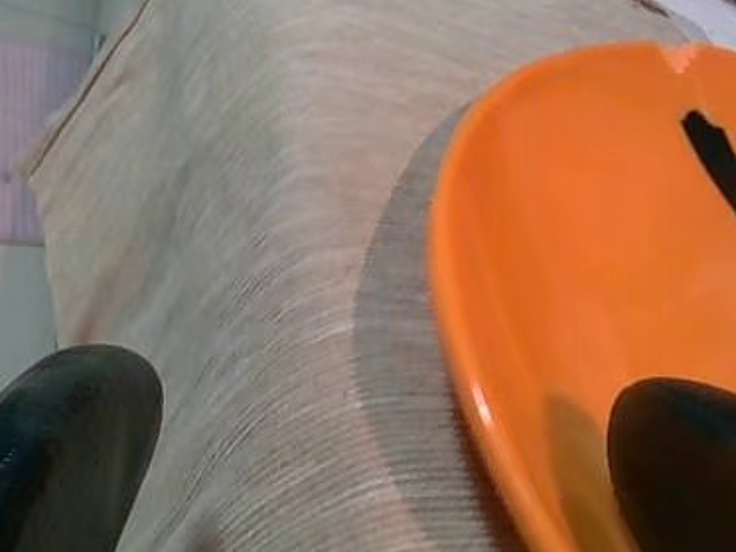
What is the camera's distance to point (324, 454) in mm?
114

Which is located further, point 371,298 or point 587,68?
point 587,68

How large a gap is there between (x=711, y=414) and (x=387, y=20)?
0.495ft

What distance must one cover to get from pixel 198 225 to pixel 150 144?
66mm

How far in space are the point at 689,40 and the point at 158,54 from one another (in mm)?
200

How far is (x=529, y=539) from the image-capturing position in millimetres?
90

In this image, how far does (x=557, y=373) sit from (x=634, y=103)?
0.10 m

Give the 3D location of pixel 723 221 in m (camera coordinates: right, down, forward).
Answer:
(0.085, -0.013, 0.199)

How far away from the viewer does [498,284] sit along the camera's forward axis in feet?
0.45

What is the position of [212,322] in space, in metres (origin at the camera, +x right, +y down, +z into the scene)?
(-0.030, 0.009, 0.152)

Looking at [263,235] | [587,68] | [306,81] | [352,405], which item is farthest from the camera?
[587,68]

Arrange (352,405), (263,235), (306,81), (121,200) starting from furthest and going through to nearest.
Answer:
1. (121,200)
2. (306,81)
3. (263,235)
4. (352,405)

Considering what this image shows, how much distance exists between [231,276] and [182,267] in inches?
1.25

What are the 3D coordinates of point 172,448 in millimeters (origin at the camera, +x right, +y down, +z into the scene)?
(-38, 33, 149)

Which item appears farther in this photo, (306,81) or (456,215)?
(306,81)

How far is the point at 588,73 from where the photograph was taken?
8.00 inches

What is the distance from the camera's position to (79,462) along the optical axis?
75mm

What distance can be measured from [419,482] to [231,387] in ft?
0.14

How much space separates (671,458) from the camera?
9.0 cm

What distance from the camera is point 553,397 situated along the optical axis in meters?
0.13

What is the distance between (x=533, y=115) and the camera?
179mm

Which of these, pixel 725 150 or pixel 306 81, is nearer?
pixel 306 81

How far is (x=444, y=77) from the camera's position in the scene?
200 millimetres
